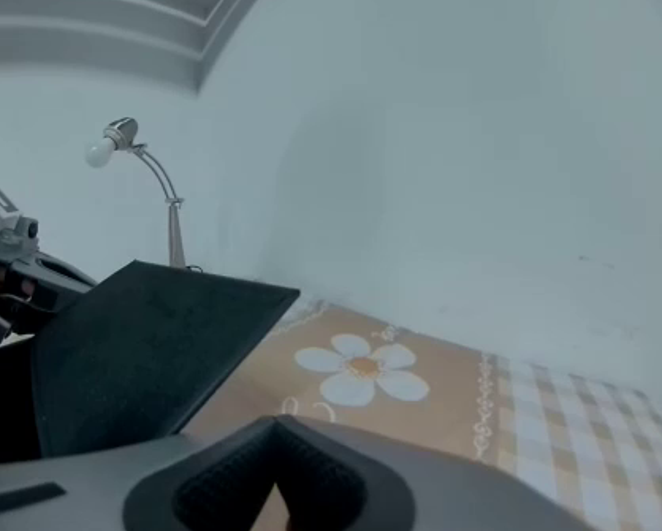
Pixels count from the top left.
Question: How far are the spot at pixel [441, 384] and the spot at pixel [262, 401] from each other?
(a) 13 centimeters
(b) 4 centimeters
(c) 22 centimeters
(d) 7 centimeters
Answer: (c) 22 centimeters

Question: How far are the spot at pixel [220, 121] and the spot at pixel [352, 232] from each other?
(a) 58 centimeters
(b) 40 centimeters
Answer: (a) 58 centimeters

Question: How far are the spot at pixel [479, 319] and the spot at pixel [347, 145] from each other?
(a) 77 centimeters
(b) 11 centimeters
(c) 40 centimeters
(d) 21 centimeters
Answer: (c) 40 centimeters

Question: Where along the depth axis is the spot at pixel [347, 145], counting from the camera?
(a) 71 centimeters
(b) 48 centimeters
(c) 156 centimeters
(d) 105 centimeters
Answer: (b) 48 centimeters

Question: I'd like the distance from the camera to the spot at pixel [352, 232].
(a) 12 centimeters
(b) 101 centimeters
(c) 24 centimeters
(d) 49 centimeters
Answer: (d) 49 centimeters

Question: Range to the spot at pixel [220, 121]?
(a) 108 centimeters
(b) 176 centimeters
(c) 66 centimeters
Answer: (c) 66 centimeters

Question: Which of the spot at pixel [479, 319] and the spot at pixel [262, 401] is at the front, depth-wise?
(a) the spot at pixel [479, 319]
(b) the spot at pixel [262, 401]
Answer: (b) the spot at pixel [262, 401]

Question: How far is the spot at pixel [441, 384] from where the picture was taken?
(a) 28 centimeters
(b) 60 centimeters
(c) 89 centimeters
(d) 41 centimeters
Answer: (a) 28 centimeters

